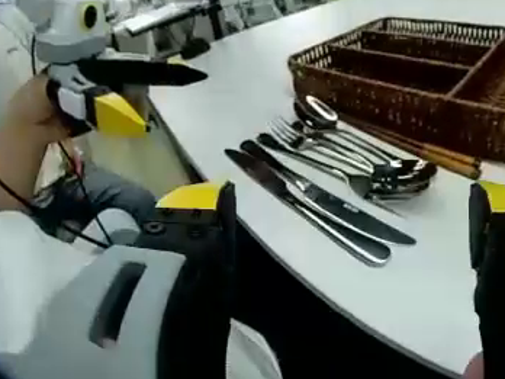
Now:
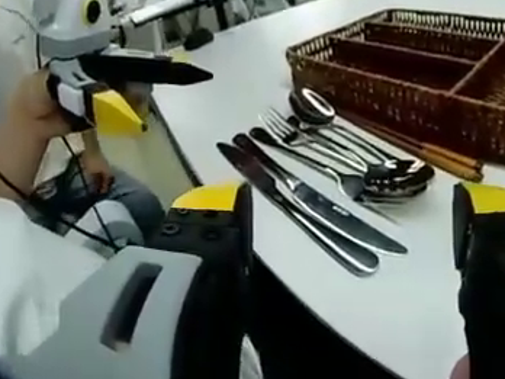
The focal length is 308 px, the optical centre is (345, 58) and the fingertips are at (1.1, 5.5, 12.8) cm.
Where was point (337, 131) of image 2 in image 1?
[341, 135]
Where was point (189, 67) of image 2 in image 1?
[185, 68]
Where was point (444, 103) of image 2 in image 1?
[443, 106]
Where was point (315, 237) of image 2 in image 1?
[327, 233]
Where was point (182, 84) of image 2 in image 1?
[179, 85]
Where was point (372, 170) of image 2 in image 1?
[377, 170]
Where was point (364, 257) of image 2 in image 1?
[376, 250]
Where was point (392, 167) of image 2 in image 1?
[397, 167]
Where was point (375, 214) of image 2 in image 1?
[383, 210]
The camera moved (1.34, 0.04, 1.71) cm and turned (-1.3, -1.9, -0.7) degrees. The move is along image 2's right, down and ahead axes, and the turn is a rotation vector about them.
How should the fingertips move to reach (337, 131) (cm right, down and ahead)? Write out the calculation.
Match in image 1: (341, 135)
Lens distortion: small
Without the rotation = (341, 135) rotated by (1.3, 1.9, 0.7) degrees = (350, 128)
Disparity in x = 350 − 337 = 13 px
Pixels from centre = 350 − 345 = 5 px
Depth = (focal length × move right − pixels from centre × move ahead) / disparity = (308 × 1.34 − 5 × 1.71) / 13 = (412.72 − 8.55) / 13 = 404.17 / 13 = 31.1 cm
Right of the camera ≈ -0.8 cm
Down from the camera ≈ 7.6 cm
Offset = (right, down, depth) − fingertips = (-0.8, 7.6, 31.1) − (1.1, 5.5, 12.8) = (-1.9, 2.1, 18.3) cm
Between the fingers? no
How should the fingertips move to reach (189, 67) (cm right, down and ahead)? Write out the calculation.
Match in image 1: (185, 68)
Lens distortion: too large to triangulate
Depth ≈ 29.1 cm
Right of the camera ≈ -16.2 cm
Down from the camera ≈ 1.0 cm
Offset = (right, down, depth) − fingertips = (-16.2, 1.0, 29.1) − (1.1, 5.5, 12.8) = (-17.3, -4.5, 16.3) cm
Between the fingers? no
